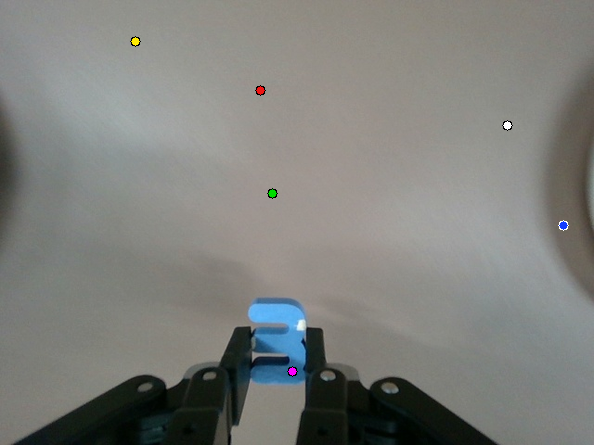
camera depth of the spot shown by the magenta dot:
0.147 meters
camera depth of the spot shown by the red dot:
0.217 meters
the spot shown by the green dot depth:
0.221 meters
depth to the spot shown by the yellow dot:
0.216 meters
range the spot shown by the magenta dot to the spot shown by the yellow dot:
0.209 meters
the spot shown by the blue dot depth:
0.220 meters
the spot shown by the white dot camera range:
0.217 meters
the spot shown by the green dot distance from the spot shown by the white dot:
0.149 meters
